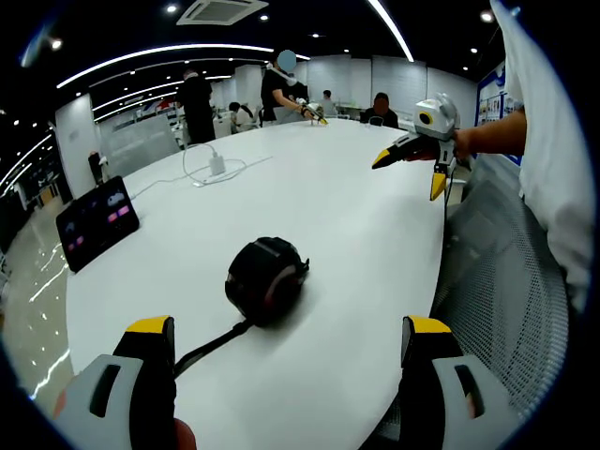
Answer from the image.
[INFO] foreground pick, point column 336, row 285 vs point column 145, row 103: point column 336, row 285
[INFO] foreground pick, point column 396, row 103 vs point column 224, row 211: point column 224, row 211
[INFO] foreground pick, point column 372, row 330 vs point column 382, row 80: point column 372, row 330
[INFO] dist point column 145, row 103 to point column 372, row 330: 7.54 metres
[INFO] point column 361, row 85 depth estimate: 4.76 metres
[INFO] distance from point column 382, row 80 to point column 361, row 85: 0.75 metres
